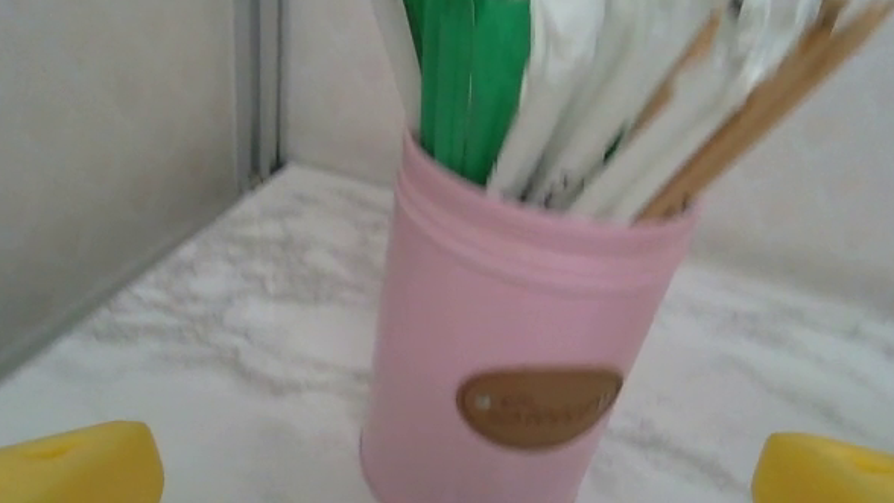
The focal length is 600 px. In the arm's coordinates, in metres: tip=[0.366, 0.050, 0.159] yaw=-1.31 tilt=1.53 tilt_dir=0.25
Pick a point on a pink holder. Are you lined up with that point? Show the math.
Pink holder: pixel (516, 382)
Spot straight below the gripper: below the picture
Offset right in the picture ≈ 0.026 m
Offset up in the picture ≈ 0.079 m
Picture right, in the arm's axes = (cos(yaw), sin(yaw)) = (cos(-1.31), sin(-1.31)) = (0.258, -0.966)
Picture up, in the arm's axes = (-sin(yaw), cos(yaw)) = (0.966, 0.258)
Move = offset right × picture right + offset up × picture up = 0.026 × (0.258, -0.966) + 0.079 × (0.966, 0.258) = (0.083, -0.005) m
Target = tip + move = (0.366, 0.050) + (0.083, -0.005) = (0.449, 0.045) m
Length of the move = √(0.083² + (-0.005)²) = 0.083 m
Lined up (within 0.02 m)? 0.083 ≥ 0.02, so no
